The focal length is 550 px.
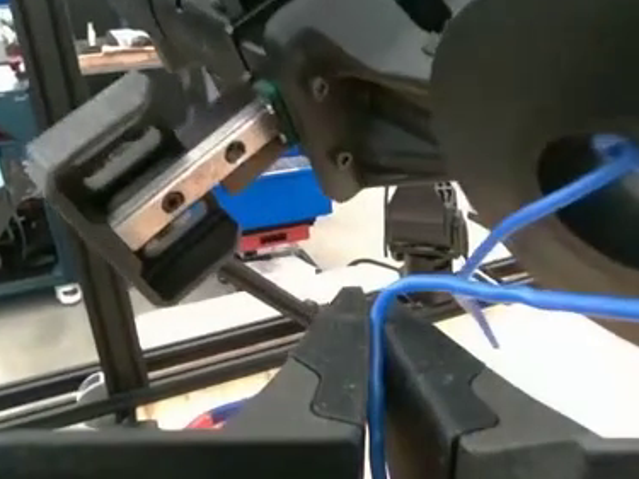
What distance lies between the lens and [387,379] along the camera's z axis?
87 mm

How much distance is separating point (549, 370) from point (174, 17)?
522 mm

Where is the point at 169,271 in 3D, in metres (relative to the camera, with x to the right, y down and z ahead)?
(-0.041, 0.009, 0.150)

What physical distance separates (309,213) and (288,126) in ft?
6.23

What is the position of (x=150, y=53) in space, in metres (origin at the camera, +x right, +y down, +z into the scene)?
(-0.645, -0.710, 2.073)

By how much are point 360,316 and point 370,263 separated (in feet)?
2.33

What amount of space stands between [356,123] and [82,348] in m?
2.07

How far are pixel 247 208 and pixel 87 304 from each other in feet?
4.79

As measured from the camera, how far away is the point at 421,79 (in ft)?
0.39

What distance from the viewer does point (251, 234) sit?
2.07 m

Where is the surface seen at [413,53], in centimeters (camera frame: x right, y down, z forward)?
(2.1, -4.1, 12.0)

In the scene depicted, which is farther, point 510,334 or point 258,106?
point 510,334

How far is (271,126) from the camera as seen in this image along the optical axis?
0.474ft

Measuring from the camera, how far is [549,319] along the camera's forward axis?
0.64 metres

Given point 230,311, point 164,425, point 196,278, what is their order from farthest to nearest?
1. point 230,311
2. point 164,425
3. point 196,278

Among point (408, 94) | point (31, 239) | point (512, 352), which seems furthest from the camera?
point (31, 239)

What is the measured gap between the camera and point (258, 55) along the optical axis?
132 mm

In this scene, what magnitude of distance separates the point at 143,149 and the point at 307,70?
43 mm

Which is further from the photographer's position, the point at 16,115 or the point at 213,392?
the point at 16,115

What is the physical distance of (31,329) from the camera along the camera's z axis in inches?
83.14

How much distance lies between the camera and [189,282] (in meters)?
0.15

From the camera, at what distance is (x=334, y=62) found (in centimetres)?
12.1

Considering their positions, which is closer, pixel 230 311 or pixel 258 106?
pixel 258 106
